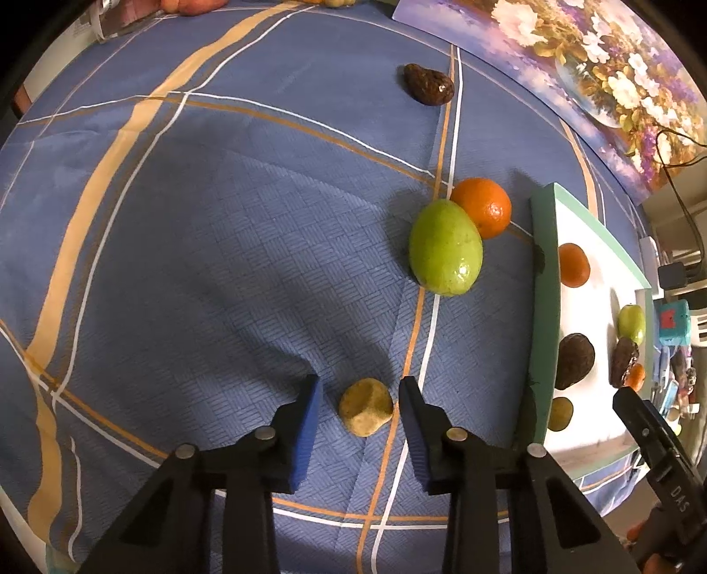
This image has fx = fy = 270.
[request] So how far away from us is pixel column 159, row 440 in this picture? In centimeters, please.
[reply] 10 centimeters.
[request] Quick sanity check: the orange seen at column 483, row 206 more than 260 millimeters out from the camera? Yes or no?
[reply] No.
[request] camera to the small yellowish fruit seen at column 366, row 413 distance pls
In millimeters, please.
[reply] 107 millimeters.
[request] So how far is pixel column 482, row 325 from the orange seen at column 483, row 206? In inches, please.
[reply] 3 inches.
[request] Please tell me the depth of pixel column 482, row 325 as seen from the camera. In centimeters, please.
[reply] 15 centimeters.
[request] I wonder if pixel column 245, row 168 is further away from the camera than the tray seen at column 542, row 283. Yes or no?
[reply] No.
